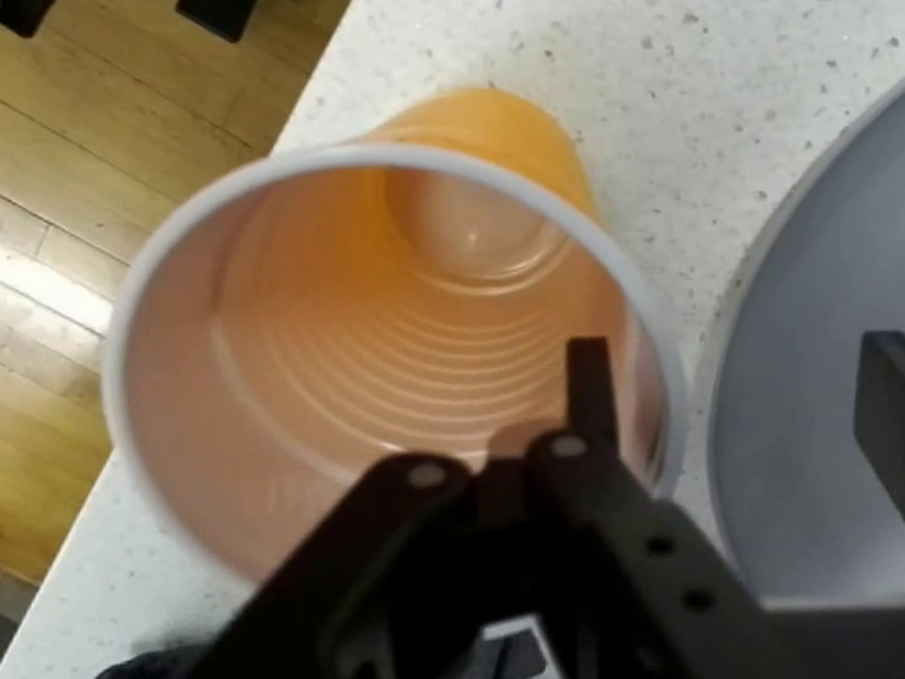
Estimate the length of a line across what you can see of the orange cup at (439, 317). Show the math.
Physical span ≈ 8.5 cm
Endpoints: (104, 390), (639, 274)
Span in the image = √((639 − 104)² + (390 − 274)²) = 547 px
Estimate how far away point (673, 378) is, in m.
0.143
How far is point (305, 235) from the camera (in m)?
0.205
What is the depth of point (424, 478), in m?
0.115
